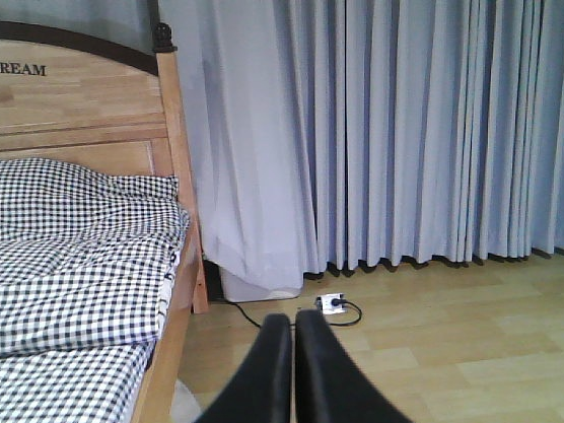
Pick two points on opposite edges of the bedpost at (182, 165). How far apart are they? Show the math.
Actual span ≈ 111.4 cm
Edge pixels: (160, 22), (205, 311)
Span in the image = √((205 − 160)² + (311 − 22)²) = 292 px
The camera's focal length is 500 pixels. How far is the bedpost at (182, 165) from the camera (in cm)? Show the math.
Depth = focal length × actual span ÷ span in the image = 500 × 111.4 ÷ 292 = 190.8 cm
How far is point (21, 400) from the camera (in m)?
0.867
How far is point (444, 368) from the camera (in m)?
1.666
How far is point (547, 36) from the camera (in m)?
2.093
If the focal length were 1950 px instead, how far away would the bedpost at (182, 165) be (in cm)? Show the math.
Depth = focal length × actual span ÷ span in the image = 1950 × 111.4 ÷ 292 = 743.9 cm
